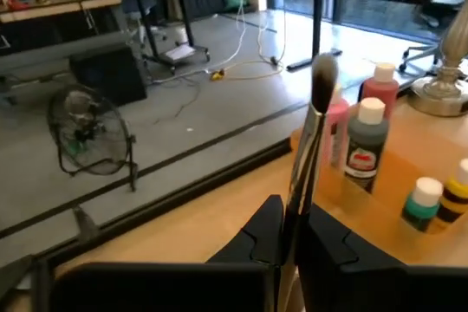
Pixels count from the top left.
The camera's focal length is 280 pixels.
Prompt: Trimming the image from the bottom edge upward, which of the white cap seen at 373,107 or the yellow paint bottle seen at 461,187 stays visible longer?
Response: the white cap

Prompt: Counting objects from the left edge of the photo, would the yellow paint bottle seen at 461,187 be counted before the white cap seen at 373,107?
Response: no

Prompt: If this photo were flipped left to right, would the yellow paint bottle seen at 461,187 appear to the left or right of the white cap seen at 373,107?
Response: left

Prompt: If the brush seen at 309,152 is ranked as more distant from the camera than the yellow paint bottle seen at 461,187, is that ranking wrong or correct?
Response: wrong

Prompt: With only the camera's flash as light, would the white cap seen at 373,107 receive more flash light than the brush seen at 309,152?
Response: no

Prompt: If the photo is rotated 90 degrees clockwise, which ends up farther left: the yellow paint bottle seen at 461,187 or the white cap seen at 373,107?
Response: the yellow paint bottle

